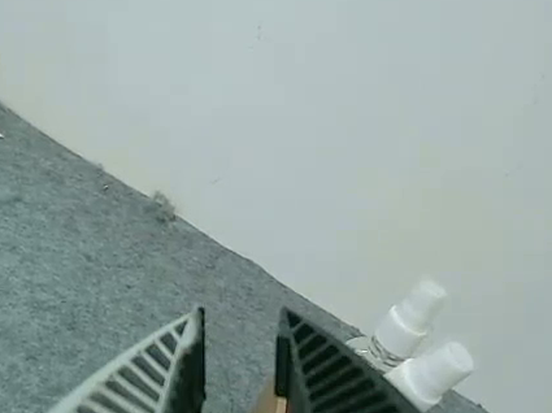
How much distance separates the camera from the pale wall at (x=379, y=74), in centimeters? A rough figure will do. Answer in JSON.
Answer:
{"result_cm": 50}
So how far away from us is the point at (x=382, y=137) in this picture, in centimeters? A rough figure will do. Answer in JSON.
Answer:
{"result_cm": 52}
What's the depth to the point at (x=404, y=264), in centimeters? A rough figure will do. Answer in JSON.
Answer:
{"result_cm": 56}
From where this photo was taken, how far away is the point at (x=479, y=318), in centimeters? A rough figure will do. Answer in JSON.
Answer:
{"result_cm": 56}
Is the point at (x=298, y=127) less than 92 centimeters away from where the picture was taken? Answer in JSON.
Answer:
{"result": true}
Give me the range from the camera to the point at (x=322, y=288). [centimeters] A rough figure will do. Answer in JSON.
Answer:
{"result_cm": 59}
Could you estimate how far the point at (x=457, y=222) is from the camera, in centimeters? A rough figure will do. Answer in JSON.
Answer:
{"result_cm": 53}
